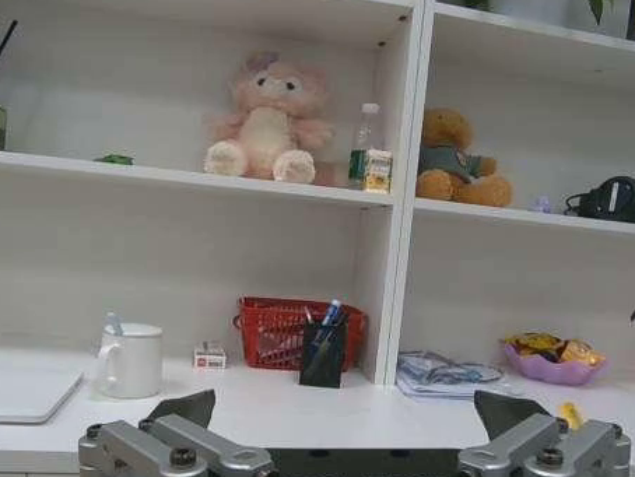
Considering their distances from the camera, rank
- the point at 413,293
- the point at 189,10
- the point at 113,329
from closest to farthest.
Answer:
the point at 113,329, the point at 189,10, the point at 413,293

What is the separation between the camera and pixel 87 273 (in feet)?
3.708

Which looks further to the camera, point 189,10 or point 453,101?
point 453,101

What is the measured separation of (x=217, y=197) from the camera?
1.169m

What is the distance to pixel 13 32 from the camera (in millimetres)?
1100

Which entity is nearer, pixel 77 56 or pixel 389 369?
pixel 389 369

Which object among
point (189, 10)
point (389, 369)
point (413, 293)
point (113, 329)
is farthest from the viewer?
point (413, 293)

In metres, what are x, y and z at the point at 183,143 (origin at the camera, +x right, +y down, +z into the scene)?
(-0.278, -0.196, 1.157)

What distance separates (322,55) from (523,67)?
0.443m

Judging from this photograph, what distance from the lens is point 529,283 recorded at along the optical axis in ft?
4.258

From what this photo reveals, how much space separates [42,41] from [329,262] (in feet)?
2.399

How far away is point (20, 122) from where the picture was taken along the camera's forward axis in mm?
1105

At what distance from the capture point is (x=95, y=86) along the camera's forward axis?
1127 millimetres

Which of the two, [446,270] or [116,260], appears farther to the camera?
[446,270]

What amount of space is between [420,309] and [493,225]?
0.259 meters

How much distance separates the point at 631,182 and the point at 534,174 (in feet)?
0.749

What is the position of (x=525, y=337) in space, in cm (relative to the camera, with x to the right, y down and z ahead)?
(46.5, 22.3, 121.0)

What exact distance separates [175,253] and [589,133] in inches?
39.38

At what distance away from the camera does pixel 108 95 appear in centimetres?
113.1

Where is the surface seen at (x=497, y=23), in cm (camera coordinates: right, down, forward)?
(32.6, -38.9, 101.4)

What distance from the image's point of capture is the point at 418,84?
992 millimetres

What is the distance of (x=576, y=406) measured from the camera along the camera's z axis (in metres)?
0.985

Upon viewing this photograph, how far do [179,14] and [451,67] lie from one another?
0.590m
